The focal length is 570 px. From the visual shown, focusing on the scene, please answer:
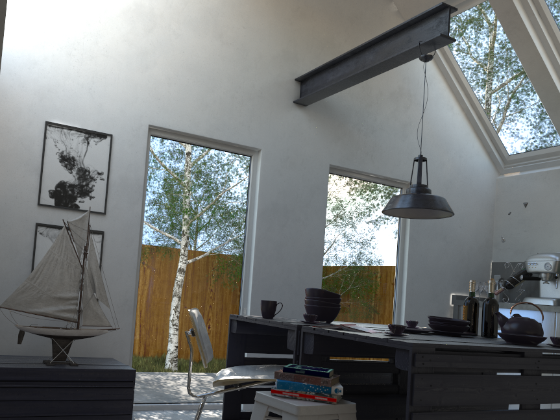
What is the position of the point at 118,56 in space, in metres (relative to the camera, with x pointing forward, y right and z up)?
(4.15, -1.17, 1.12)

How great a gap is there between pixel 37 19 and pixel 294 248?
8.47ft

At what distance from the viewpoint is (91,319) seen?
134 inches

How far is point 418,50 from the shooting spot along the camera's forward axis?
3866 millimetres

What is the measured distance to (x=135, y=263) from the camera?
160 inches

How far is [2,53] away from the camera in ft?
12.2

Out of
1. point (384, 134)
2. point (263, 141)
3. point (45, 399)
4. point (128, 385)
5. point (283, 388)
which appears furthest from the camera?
point (384, 134)

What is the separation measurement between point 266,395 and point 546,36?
163 inches

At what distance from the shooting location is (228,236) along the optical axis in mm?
4601

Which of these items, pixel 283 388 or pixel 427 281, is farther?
pixel 427 281

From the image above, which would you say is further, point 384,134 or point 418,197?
point 384,134

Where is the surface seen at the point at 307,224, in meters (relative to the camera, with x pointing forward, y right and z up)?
(4.92, 0.23, -0.13)

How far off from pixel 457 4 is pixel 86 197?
370cm

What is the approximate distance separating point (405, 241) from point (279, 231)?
57.1 inches

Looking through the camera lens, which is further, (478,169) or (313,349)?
(478,169)

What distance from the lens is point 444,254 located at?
5.78m

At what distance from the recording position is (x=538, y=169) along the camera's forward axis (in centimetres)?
596

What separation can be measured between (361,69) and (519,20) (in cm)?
169

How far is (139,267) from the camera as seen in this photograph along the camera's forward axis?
4129mm

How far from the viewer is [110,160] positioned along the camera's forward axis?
4.04 m

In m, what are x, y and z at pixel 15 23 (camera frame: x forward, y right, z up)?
(3.78, -1.76, 1.25)

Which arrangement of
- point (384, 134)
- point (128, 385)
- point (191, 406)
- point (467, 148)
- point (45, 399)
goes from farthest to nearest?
point (467, 148) → point (384, 134) → point (191, 406) → point (128, 385) → point (45, 399)

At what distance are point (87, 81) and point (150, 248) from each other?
1280 mm
